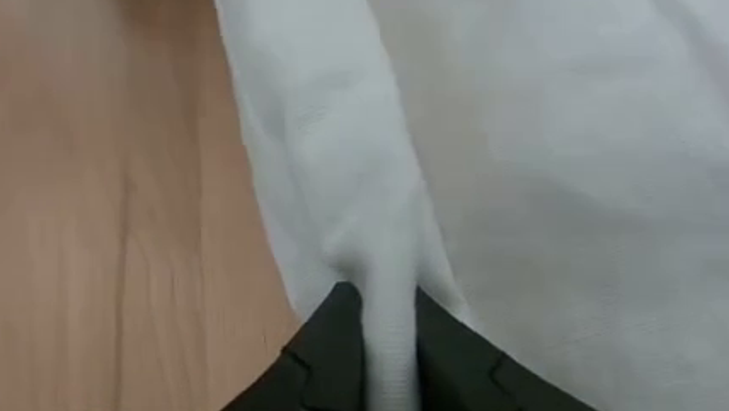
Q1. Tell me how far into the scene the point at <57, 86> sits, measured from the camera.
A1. 164 mm

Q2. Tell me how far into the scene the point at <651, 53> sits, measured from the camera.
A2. 109 mm

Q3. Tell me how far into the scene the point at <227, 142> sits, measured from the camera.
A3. 136 mm

